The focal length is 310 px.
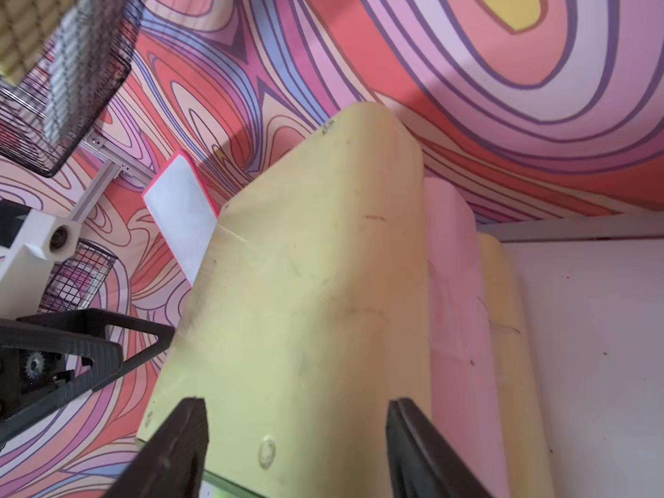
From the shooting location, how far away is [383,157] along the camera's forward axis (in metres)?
0.180

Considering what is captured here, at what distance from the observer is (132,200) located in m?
0.713

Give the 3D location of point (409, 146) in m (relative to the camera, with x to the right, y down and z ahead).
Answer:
(0.048, -0.060, 0.199)

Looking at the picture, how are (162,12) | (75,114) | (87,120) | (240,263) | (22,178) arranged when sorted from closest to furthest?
1. (240,263)
2. (75,114)
3. (87,120)
4. (162,12)
5. (22,178)

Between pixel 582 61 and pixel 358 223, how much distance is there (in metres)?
0.196

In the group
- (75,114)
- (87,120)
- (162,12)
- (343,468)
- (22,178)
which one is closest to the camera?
(343,468)

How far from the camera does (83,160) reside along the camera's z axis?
0.634 meters

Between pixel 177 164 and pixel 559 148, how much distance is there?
40.0 cm

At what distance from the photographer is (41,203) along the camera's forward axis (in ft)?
1.924

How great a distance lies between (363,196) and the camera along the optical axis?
0.167 metres

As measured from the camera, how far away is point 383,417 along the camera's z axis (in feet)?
0.409

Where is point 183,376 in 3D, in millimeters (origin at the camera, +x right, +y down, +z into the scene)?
(-103, 81, 209)

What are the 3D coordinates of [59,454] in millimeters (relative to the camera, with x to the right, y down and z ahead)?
(-575, 404, 618)

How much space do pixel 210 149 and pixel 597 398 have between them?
0.554m

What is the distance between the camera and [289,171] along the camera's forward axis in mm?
230

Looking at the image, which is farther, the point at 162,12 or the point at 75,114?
the point at 162,12

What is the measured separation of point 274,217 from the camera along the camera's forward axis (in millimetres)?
216

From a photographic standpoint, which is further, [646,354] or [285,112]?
[285,112]

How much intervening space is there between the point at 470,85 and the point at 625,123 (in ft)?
0.352

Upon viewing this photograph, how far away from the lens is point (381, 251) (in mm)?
155

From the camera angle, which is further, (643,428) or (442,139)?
(442,139)

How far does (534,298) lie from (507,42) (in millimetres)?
201

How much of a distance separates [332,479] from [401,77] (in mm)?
281
